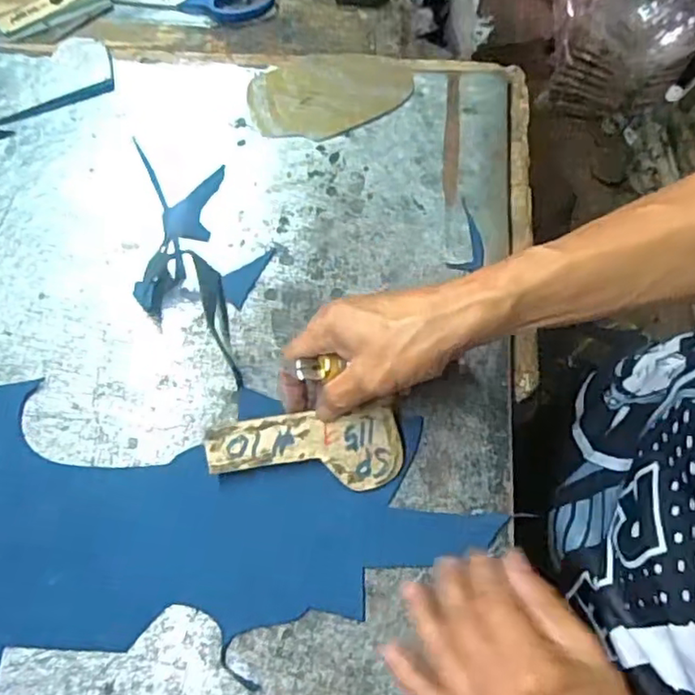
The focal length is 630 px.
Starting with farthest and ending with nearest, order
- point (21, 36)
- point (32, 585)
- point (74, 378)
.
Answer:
point (21, 36), point (74, 378), point (32, 585)

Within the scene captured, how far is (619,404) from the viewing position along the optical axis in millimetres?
515

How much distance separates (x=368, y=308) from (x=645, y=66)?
5.177 feet

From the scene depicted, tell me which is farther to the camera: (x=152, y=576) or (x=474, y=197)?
(x=474, y=197)

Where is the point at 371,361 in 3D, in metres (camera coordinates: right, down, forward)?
(0.014, 0.008, 0.370)

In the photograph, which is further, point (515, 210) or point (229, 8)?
point (229, 8)

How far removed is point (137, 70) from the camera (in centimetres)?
57.6

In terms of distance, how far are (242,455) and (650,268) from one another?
0.276 m

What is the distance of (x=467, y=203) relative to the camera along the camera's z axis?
51.7 cm

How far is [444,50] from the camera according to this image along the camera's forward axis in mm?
1018

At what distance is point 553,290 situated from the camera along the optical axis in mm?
356

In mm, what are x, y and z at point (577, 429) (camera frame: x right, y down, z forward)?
(200, 71, 544)

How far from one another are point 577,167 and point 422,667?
1.571 meters

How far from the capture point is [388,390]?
0.372 m

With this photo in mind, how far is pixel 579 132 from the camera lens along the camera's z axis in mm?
1671

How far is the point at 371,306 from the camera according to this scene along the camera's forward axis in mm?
379

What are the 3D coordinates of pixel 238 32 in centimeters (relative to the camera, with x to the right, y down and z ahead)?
(-10.9, -31.7, 62.9)

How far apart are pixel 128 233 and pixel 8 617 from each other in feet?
0.951

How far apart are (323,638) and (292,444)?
124mm

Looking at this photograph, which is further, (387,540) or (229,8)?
(229,8)

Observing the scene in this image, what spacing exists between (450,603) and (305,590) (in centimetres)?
10.2

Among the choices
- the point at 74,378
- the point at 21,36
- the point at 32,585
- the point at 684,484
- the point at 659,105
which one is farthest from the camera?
the point at 659,105

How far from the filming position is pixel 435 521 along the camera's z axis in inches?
16.58
